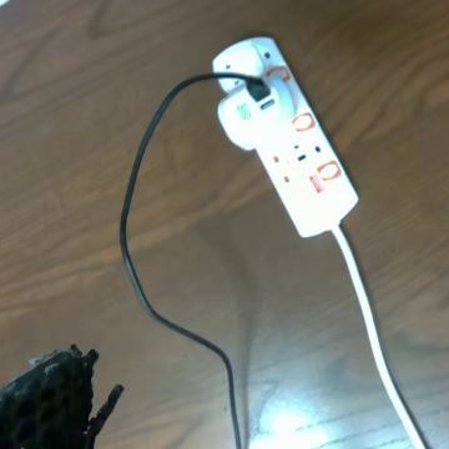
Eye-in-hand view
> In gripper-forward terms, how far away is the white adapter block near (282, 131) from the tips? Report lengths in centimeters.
31.6 cm
